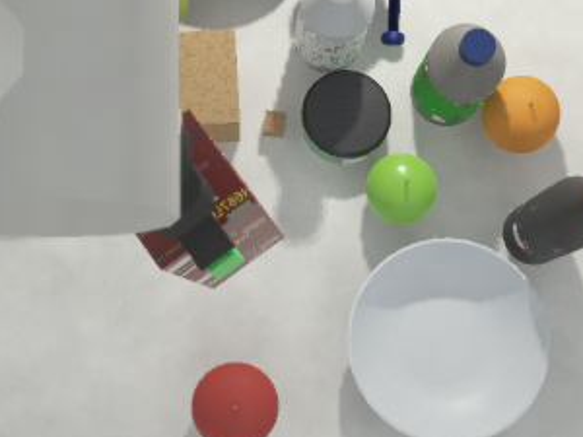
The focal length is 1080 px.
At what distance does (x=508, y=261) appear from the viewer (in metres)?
0.982

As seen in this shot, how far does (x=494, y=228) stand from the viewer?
1.029 meters

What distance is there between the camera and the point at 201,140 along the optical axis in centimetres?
64.6

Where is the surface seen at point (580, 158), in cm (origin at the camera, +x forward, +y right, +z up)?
(104.4, 28.2, 5.9)

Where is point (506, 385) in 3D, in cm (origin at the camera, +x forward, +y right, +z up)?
(98.9, 19.7, -15.4)

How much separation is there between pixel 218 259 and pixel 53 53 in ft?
0.793

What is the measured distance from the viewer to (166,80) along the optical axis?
0.397 m

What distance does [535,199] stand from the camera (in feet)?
3.068

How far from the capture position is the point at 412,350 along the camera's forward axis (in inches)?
39.46

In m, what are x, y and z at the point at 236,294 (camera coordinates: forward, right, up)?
(1.005, -0.051, -0.070)

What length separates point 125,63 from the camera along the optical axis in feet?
1.239

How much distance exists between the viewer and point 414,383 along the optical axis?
39.26 inches

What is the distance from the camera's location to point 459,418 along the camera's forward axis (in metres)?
0.981
